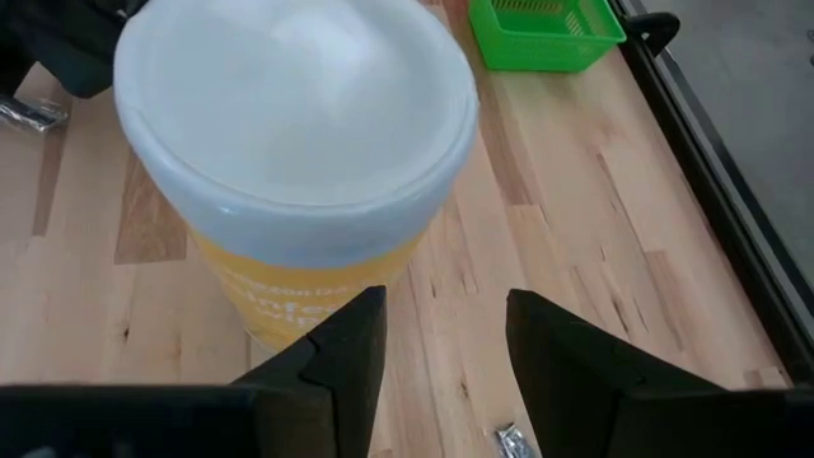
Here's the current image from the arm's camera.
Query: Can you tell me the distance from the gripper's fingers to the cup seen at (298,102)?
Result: 7.0 cm.
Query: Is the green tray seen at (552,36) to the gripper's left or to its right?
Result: Right.
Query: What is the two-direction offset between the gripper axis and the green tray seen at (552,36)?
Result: Right by 13.4 cm; up by 9.4 cm.
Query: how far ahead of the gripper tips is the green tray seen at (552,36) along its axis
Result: 36.1 cm.
